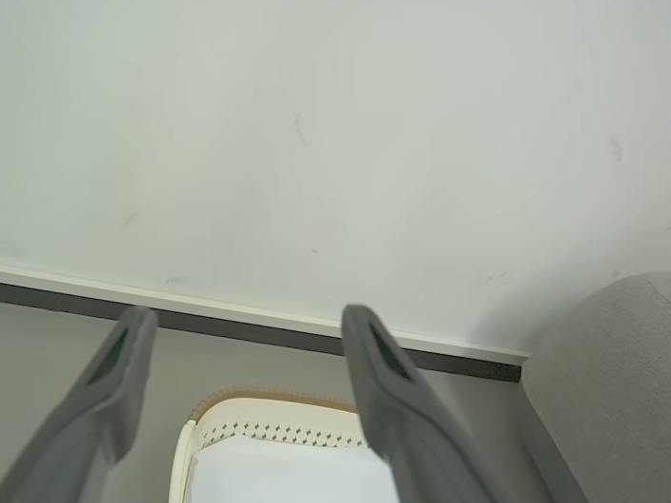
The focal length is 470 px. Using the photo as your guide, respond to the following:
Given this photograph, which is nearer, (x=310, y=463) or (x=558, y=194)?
(x=310, y=463)

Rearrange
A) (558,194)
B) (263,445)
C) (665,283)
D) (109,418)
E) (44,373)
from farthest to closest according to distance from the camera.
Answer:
(558,194) → (665,283) → (44,373) → (263,445) → (109,418)

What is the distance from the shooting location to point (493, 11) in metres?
0.588

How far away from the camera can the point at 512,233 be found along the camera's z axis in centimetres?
76.1

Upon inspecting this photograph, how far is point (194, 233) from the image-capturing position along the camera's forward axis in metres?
0.667

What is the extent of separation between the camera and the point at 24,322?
644 mm

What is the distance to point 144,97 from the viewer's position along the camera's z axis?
21.89 inches

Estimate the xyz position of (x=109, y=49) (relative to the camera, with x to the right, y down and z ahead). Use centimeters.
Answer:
(-26.5, -24.2, 52.2)

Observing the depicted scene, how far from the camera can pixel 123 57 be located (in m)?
0.529

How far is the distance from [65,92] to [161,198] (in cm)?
18.0

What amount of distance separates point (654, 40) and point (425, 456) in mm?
731

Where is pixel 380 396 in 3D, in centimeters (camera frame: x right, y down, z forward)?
(0.8, 2.5, 8.3)

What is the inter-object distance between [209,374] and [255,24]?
19.29 inches

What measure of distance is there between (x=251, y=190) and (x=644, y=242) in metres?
0.609

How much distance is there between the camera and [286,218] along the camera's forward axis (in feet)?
2.237

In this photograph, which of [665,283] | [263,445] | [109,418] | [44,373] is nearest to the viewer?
[109,418]

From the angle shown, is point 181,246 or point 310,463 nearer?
point 310,463

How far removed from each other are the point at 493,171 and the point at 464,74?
0.145m

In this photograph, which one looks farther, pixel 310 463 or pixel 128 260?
pixel 128 260

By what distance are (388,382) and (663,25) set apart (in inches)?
28.44

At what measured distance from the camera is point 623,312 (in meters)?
0.644

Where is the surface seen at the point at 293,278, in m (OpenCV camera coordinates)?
(-0.066, 0.043, 0.740)

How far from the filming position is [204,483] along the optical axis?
455 mm
